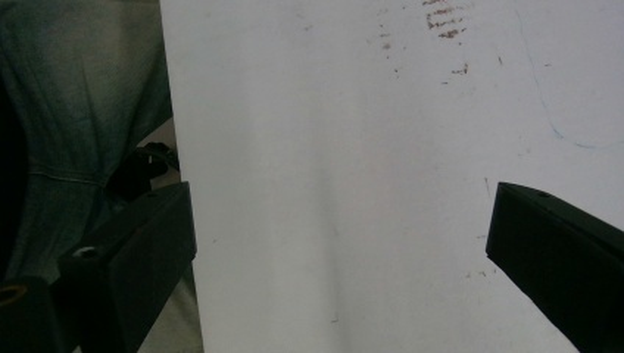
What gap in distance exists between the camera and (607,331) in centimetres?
6.2

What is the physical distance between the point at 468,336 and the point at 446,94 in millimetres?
187

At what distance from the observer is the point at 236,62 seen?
266 millimetres

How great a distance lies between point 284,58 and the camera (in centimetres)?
26.6

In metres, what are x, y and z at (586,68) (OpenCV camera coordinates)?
(0.228, -0.089, 0.264)

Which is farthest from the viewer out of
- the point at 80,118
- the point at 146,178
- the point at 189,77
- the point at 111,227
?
the point at 146,178

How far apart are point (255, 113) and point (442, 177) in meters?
0.16

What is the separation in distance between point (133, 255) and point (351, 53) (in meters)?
0.24

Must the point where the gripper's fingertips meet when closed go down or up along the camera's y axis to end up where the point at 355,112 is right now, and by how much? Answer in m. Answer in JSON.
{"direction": "up", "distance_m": 0.058}

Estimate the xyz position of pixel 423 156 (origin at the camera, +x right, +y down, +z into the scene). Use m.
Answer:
(0.089, -0.015, 0.254)

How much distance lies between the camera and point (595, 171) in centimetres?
25.2

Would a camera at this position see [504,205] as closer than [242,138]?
Yes

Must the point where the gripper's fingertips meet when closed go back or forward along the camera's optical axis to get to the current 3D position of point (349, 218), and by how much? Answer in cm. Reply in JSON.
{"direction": "forward", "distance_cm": 13.6}

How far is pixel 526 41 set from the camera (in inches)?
10.54

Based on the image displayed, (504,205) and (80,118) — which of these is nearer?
(504,205)

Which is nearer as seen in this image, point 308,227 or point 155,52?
point 308,227

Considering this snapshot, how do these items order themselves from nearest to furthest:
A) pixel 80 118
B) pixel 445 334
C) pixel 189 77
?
pixel 445 334, pixel 189 77, pixel 80 118

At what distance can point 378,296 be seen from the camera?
24.0cm

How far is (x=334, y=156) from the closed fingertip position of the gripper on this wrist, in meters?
0.14

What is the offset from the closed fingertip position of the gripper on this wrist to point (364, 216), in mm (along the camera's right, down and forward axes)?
(32, 25, 136)

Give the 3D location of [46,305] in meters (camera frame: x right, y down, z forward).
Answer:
(-0.044, 0.022, 0.053)

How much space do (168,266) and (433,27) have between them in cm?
27.8

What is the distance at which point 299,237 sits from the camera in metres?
0.25

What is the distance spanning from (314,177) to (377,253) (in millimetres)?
76

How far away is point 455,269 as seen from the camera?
0.24m

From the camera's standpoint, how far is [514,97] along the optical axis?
26.1cm

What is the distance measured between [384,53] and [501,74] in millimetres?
98
